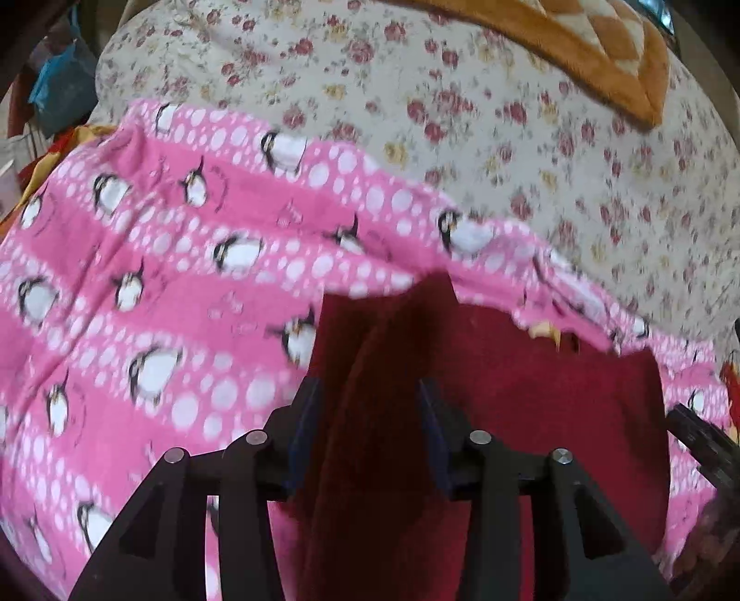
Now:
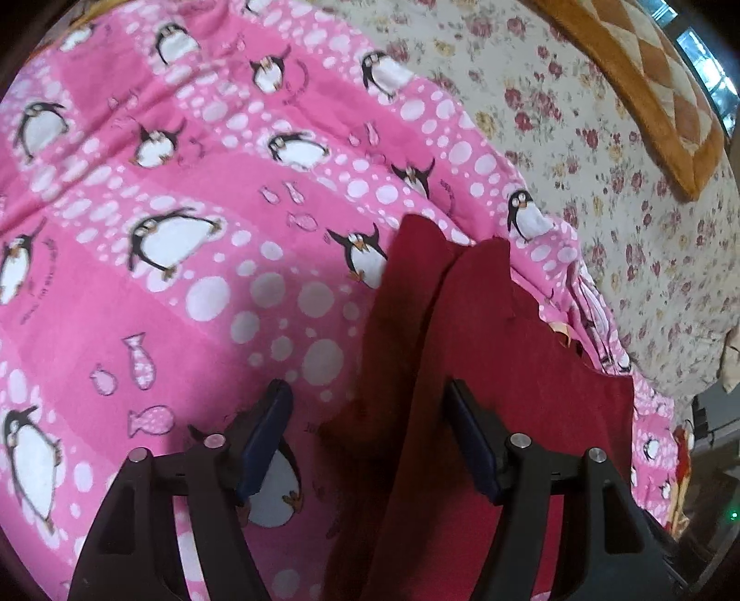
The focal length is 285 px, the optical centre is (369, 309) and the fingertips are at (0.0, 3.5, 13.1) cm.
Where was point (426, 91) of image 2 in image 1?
[323, 153]
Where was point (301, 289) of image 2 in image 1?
[248, 388]
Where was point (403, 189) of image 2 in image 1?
[336, 254]
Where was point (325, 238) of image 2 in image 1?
[264, 335]
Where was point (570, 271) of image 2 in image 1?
[537, 265]
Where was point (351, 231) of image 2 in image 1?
[288, 319]
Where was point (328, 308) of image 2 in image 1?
[271, 397]
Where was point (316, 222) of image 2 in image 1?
[255, 324]
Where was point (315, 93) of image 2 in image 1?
[237, 190]
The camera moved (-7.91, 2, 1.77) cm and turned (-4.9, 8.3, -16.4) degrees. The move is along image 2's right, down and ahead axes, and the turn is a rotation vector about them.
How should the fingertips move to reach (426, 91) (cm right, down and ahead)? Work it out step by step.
Match in image 1: (323, 153)
Lens distortion: too large to triangulate
Depth by eye ≈ 19.4 cm
Right of the camera ≈ 5.0 cm
Down from the camera ≈ -19.3 cm
Offset = (right, down, depth) − fingertips = (5.0, -19.3, 19.4) − (0.0, 3.5, 13.1) = (5.0, -22.8, 6.3) cm
Between the fingers? no
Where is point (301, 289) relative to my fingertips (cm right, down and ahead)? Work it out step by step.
Match in image 1: (248, 388)
Lens distortion: too large to triangulate
Depth by eye ≈ 14.4 cm
Right of the camera = (x − centre x) × depth ÷ focal length = (301 − 369) × 14.4 ÷ 285 = -3.4 cm
Down from the camera = (y − centre y) × depth ÷ focal length = (289 − 309) × 14.4 ÷ 285 = -1.0 cm
Offset = (right, down, depth) − fingertips = (-3.4, -1.0, 14.4) − (0.0, 3.5, 13.1) = (-3.4, -4.5, 1.3) cm
Between the fingers? no
